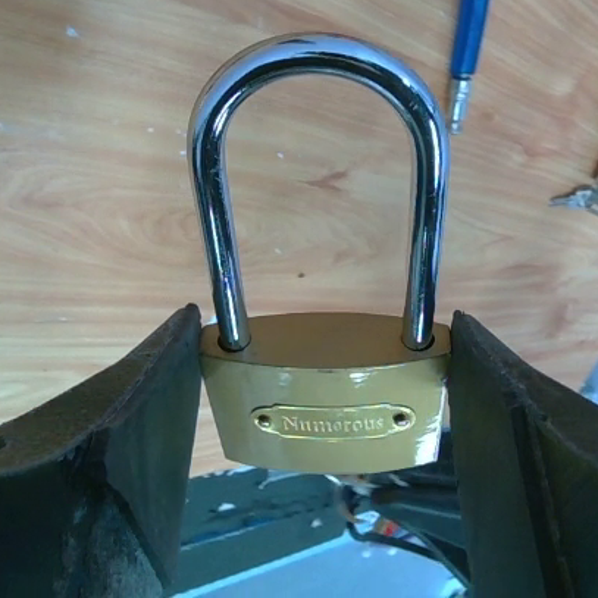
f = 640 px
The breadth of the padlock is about 1.9 in.
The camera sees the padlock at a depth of 5.4 in.
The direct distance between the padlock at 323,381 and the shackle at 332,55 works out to 2.7 in.
